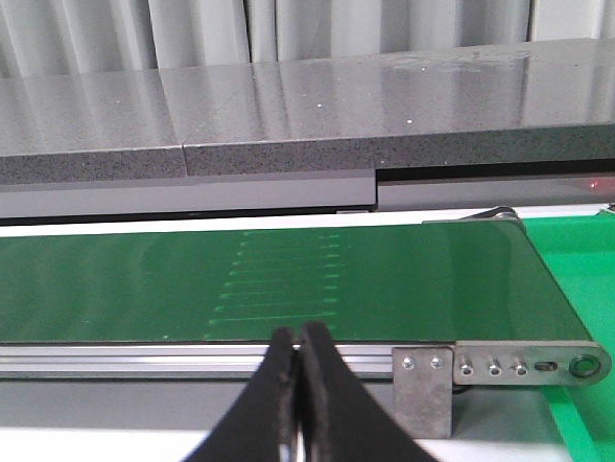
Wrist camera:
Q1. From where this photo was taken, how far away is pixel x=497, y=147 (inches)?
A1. 22.2

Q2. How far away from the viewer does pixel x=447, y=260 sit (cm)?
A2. 37.2

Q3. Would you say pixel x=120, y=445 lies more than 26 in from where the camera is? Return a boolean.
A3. False

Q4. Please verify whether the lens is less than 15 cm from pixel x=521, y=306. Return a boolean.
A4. False

